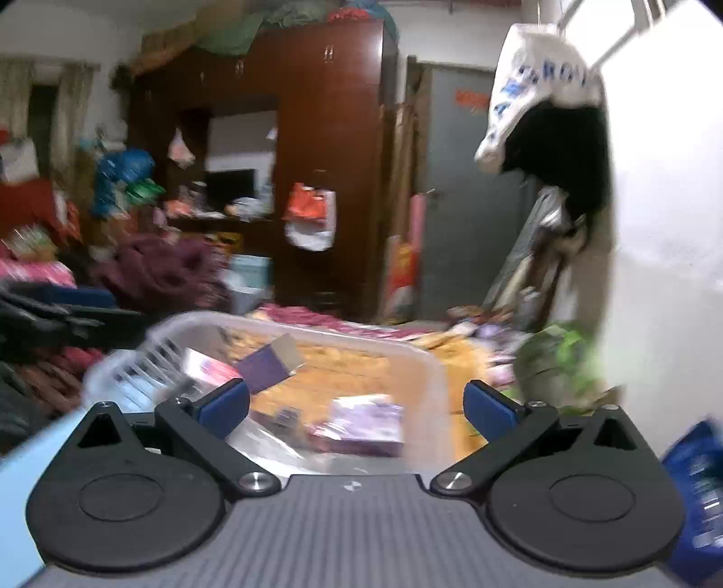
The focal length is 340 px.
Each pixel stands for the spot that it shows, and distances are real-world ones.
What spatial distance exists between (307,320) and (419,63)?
2372mm

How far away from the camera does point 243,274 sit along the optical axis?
2.46 metres

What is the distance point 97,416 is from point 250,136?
3.22 meters

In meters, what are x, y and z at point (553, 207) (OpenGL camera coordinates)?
(0.753, 0.366, -1.107)

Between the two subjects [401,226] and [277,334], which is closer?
[277,334]

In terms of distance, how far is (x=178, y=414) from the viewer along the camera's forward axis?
78 mm

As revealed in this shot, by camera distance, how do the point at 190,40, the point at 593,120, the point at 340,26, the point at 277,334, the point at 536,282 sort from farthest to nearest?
the point at 190,40 > the point at 340,26 > the point at 536,282 > the point at 593,120 > the point at 277,334

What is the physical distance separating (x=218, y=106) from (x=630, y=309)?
10.293 feet

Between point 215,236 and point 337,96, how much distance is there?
1508 millimetres

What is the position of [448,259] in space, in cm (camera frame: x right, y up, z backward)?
(68.7, 32.8, -249.9)

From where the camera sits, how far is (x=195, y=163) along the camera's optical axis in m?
2.82

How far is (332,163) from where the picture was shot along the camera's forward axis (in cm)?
220.6

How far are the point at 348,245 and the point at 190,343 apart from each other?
80.99 inches

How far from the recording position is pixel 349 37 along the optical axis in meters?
1.87

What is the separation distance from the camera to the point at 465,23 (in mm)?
2012

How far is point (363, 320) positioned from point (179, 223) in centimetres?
187.0

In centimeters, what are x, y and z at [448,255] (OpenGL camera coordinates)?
(68.2, 35.9, -249.2)

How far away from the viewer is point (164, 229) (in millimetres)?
2663

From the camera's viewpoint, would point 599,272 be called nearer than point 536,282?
Yes

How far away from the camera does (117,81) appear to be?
237.4cm

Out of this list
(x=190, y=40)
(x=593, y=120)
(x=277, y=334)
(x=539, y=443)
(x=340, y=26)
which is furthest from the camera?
(x=190, y=40)

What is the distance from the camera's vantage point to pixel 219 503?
4.7cm

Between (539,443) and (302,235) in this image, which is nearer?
(539,443)
